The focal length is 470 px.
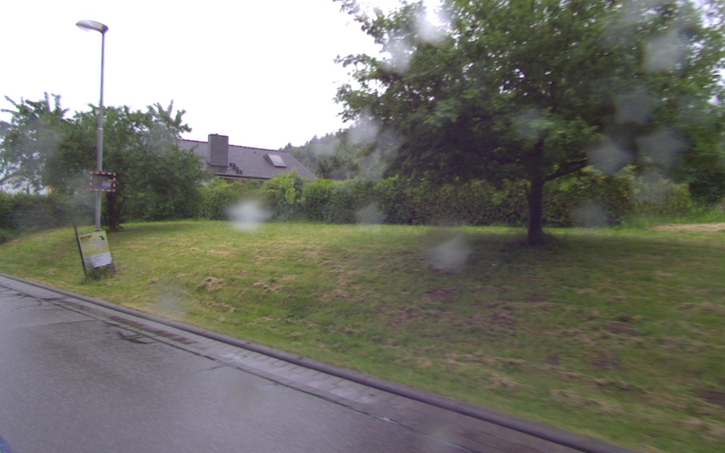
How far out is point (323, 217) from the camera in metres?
19.9

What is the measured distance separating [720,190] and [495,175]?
14.8 metres

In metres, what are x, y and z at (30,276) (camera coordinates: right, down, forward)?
(-10.01, 1.45, 14.34)

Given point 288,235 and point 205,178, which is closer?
point 288,235

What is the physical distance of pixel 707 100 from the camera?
5.81 m

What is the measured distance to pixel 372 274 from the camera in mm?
7921

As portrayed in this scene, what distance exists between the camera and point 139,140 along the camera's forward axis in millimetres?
16844

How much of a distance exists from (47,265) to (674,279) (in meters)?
17.4

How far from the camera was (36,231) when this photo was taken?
76.5ft

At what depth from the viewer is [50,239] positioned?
21.8 m

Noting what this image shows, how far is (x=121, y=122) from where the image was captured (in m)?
18.4

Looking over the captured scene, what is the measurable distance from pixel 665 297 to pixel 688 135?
11.3 ft

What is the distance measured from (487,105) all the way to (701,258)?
3.41m

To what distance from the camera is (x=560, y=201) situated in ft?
42.6

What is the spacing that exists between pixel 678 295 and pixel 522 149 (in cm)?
314

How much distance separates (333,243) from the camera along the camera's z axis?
411 inches

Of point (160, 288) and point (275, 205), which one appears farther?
point (275, 205)

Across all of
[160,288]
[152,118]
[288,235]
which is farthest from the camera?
[152,118]

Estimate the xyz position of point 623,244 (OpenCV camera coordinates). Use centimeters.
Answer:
(419, 28, 756)

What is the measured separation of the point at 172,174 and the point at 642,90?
15.5 m

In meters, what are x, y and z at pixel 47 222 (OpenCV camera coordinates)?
(-15.78, -0.23, 23.70)

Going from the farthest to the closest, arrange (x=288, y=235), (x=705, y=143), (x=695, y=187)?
(x=695, y=187), (x=288, y=235), (x=705, y=143)

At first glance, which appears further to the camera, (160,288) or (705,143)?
(160,288)
